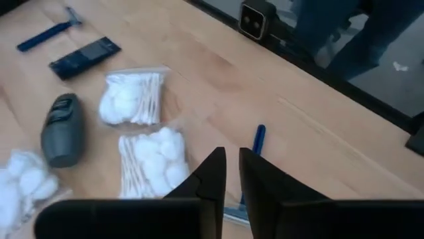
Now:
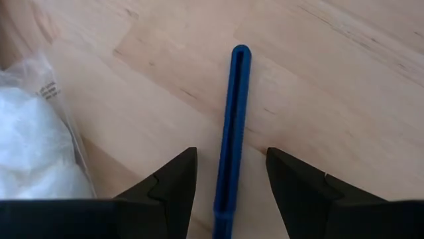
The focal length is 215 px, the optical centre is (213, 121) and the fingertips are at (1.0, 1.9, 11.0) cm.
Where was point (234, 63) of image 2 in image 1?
[258, 131]
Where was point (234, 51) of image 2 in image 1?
[258, 126]
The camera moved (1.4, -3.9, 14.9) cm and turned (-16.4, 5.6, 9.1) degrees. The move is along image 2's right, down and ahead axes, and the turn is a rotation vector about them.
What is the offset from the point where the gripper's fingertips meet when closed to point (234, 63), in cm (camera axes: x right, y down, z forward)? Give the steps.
Same point in image 1: (258, 131)
Lens distortion: small
Corrected for the turn = (258, 131) rotated by (16.4, -5.6, -9.1) degrees = (234, 63)
Disparity in x = 234 - 234 = 0 px, too small to triangulate
Estimated depth ≈ 11.0 cm
Right of the camera = (x - centre x) × depth / focal length = (234 - 213) × 11.0 / 215 = 1.1 cm
Down from the camera = (y - centre y) × depth / focal length = (63 - 121) × 11.0 / 215 = -3.0 cm
Offset = (right, down, depth) - fingertips = (1.1, -3.0, 11.0) - (1.0, 1.9, 11.0) = (0.1, -4.9, 0.0) cm
Would closing now pinch that exact spot? no
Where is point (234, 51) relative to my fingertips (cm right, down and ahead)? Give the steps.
Same point in image 1: (258, 126)
Lens distortion: small
Corrected for the turn = (258, 126) rotated by (16.4, -5.6, -9.1) degrees = (233, 58)
Disparity in y = 58 - 51 = 7 px, too small to triangulate
Estimated depth ≈ 11.1 cm
Right of the camera = (x - centre x) × depth / focal length = (234 - 213) × 11.1 / 215 = 1.1 cm
Down from the camera = (y - centre y) × depth / focal length = (51 - 121) × 11.1 / 215 = -3.6 cm
Offset = (right, down, depth) - fingertips = (1.1, -3.6, 11.1) - (1.0, 1.9, 11.0) = (0.1, -5.5, 0.1) cm
Would closing now pinch that exact spot? no
